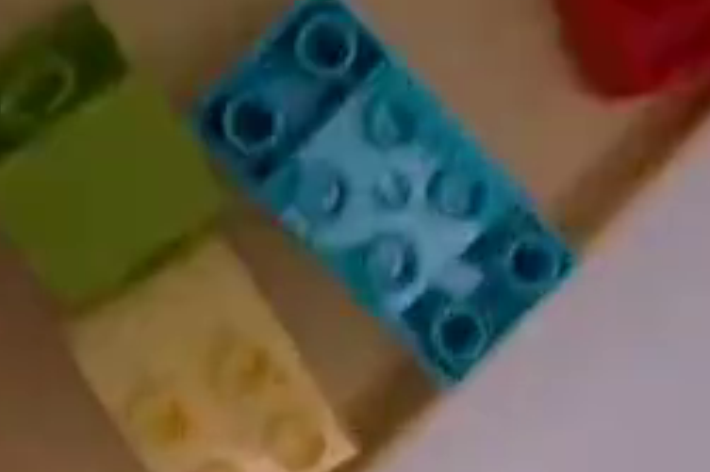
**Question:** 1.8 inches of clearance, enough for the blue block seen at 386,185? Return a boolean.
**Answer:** True

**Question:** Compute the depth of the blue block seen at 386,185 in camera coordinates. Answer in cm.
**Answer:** 17.8 centimeters

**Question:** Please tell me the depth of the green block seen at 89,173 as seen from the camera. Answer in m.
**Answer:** 0.167 meters

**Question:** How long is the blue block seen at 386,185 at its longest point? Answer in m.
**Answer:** 0.063 meters

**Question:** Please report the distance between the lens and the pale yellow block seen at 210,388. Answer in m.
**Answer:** 0.185 meters

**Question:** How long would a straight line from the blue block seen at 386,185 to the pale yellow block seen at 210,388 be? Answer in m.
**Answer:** 0.044 meters

